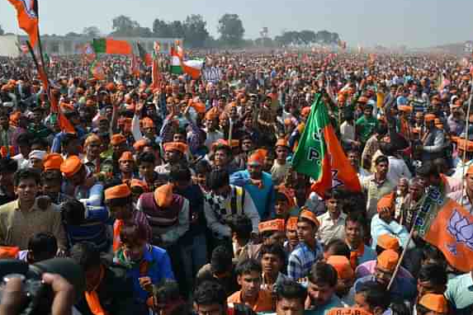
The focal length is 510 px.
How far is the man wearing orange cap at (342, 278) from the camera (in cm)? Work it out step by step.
Opposite edges: (331, 255), (345, 298)
Physical size ≈ 32.4 cm
Size in pixels = √((345 - 331)² + (298 - 255)²) = 45 px
Depth = focal length · physical size / size in pixels = 510 · 32.4 / 45 = 367.2 cm
